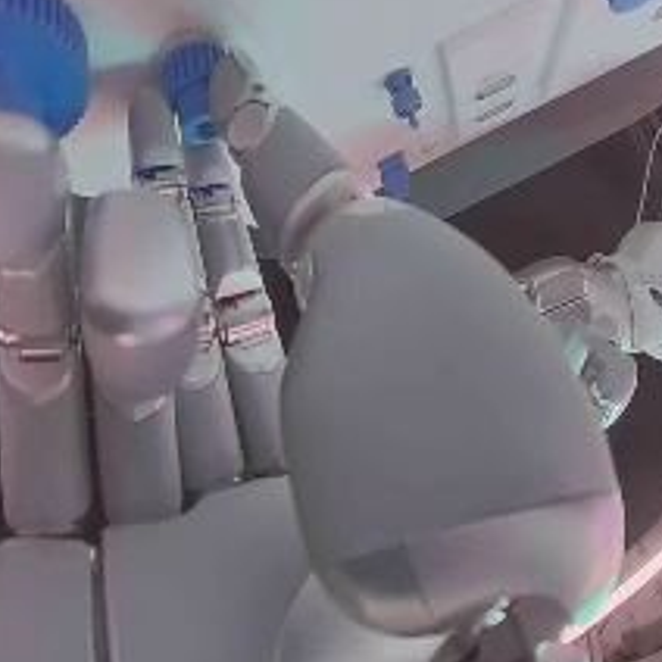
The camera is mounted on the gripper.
Depth of the spot at pixel (7, 20) from the viewer?
Answer:
About 6.0 cm.
Depth reading at the spot at pixel (304, 101)?
Answer:
Around 15.6 cm.
how far the spot at pixel (117, 107) from the spot at pixel (644, 35)
Answer:
Estimated: 30.7 cm.
What's the distance from my viewpoint to the spot at pixel (126, 39)?
Answer:
I'd estimate 9.3 cm.
